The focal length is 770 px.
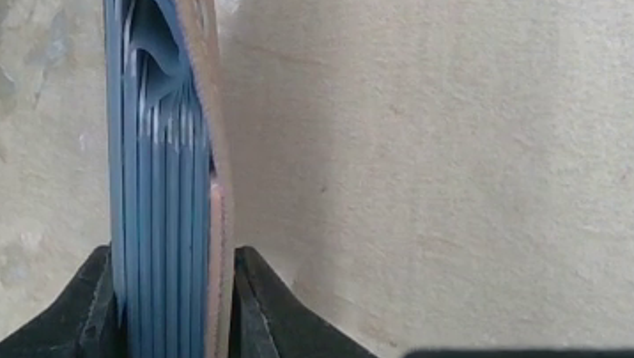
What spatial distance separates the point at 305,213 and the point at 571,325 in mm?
66

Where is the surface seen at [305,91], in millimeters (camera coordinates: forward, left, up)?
(206, 3, 23)

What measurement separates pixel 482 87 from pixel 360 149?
3.3cm

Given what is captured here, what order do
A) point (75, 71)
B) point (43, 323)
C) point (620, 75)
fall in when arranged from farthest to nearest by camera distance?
1. point (75, 71)
2. point (620, 75)
3. point (43, 323)

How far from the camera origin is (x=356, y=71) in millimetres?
203

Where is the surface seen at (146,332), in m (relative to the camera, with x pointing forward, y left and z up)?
(0.110, 0.025, -0.022)

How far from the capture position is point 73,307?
0.103 meters

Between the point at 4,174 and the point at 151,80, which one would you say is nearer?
the point at 151,80

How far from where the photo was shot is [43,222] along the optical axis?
0.225 metres

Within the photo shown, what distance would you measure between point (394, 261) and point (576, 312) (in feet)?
0.137

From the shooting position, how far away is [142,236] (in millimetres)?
107

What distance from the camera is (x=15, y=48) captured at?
0.229 meters

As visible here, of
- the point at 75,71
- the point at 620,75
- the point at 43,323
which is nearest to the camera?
the point at 43,323

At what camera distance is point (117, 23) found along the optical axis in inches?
3.81

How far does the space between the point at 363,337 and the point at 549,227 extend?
0.170 feet

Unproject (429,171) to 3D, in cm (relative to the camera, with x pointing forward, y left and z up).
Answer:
(19.8, -2.7, 0.2)

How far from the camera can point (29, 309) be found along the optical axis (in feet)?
0.740

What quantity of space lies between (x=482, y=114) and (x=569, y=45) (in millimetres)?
25

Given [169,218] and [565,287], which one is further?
[565,287]

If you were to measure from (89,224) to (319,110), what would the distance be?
0.076 meters

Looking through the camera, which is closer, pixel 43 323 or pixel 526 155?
pixel 43 323

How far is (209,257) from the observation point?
0.108 m

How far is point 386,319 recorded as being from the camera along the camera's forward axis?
0.657 ft
